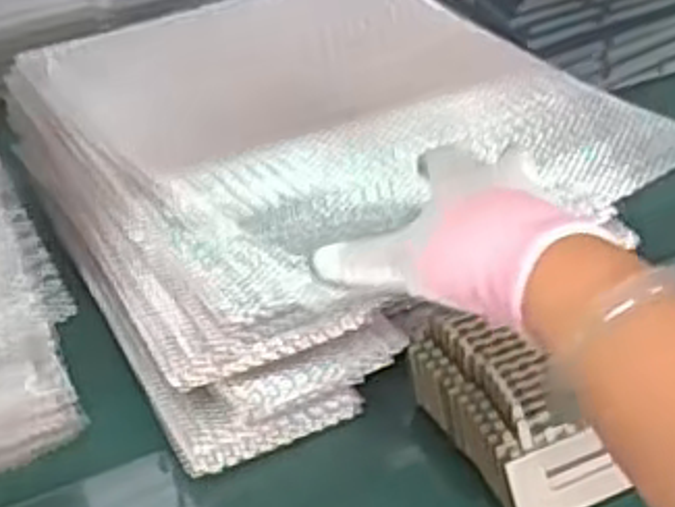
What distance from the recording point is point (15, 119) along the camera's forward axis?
86.8cm

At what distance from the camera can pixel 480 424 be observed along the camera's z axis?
0.66 m

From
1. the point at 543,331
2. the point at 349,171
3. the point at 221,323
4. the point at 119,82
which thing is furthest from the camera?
the point at 119,82

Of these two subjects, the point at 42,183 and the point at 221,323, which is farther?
the point at 42,183

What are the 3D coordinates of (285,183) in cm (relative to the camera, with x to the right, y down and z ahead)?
(-3.0, -4.0, 70.8)

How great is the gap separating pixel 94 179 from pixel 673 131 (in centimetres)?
35.8

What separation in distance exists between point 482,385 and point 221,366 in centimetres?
14.1

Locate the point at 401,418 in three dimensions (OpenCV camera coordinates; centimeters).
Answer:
(3.9, 9.9, 73.3)

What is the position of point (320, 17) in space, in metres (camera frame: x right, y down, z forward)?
(-0.011, -0.160, 0.831)

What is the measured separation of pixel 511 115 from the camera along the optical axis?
758 mm

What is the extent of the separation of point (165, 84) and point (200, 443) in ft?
0.85

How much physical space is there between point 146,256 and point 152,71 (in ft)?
0.53

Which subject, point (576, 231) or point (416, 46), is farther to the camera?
point (416, 46)

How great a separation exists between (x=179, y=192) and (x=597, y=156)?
0.25 m

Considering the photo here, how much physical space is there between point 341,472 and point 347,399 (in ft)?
0.21

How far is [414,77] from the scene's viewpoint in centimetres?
83.3

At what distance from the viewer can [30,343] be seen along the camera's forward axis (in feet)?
1.83

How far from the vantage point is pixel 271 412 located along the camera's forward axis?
682 millimetres

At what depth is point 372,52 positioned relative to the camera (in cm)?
83.1

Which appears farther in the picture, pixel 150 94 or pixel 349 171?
pixel 150 94

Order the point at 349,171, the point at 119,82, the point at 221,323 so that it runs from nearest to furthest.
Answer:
1. the point at 221,323
2. the point at 349,171
3. the point at 119,82

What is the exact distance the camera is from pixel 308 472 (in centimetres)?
74.6

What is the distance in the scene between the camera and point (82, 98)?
795 mm
